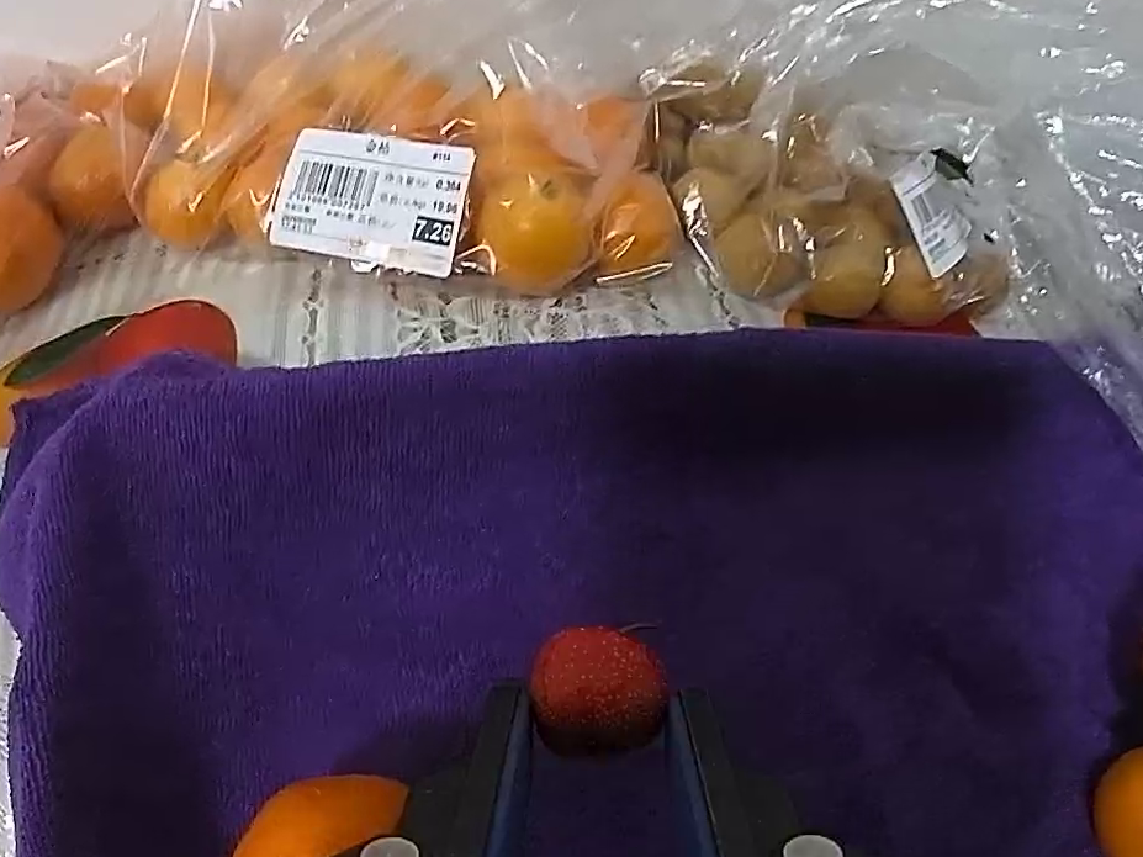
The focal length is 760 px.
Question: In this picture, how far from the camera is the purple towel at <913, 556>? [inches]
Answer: 7.2 in

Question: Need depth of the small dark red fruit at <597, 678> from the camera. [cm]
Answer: 11.4 cm

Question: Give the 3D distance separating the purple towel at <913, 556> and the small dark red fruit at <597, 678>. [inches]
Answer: 4.3 in

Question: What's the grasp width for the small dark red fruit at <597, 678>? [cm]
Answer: 2.1 cm

